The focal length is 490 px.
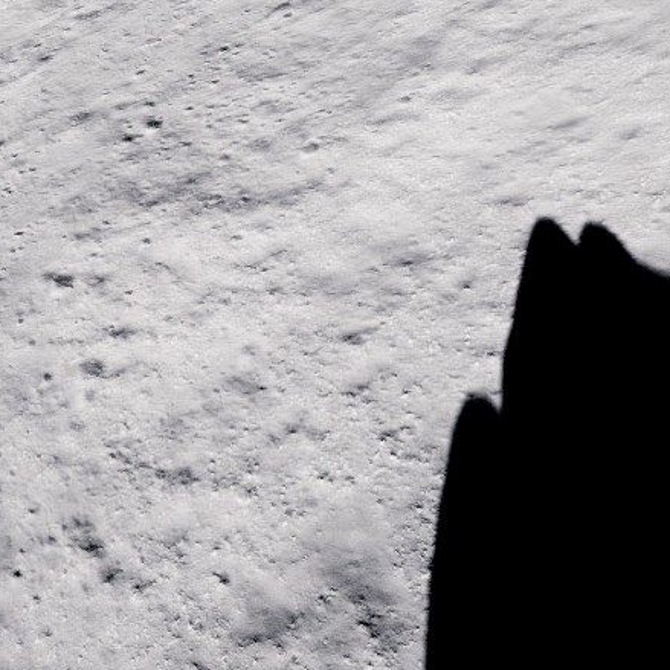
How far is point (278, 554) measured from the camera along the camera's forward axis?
321 inches

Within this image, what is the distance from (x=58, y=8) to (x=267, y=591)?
1221 inches

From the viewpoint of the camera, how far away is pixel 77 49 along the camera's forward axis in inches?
816

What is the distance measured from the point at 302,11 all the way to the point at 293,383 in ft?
42.9

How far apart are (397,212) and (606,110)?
450 centimetres

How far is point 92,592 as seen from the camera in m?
8.85

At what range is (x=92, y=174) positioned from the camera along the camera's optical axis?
49.5 feet

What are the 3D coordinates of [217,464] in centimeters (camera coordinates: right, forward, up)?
(-220, 927, -236)

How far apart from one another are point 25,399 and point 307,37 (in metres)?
13.1

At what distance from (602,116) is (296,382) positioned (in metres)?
7.97

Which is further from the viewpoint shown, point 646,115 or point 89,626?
point 646,115

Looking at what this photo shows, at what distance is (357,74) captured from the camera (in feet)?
42.6

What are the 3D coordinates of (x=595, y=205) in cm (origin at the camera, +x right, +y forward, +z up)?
(469, 884, 238)

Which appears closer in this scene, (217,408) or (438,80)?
(217,408)

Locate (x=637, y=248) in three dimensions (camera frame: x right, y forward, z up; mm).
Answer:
(4997, 8233, 1486)

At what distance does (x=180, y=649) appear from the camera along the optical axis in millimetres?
7958

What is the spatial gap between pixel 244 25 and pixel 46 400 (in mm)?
13937

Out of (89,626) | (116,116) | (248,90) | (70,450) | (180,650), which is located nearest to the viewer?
(180,650)

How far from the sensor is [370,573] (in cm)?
751

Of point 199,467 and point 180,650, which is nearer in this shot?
point 180,650

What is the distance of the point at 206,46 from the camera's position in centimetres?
1648

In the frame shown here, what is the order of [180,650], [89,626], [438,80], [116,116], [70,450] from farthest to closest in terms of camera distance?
[116,116] > [438,80] > [70,450] > [89,626] > [180,650]

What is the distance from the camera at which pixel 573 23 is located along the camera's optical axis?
1076cm
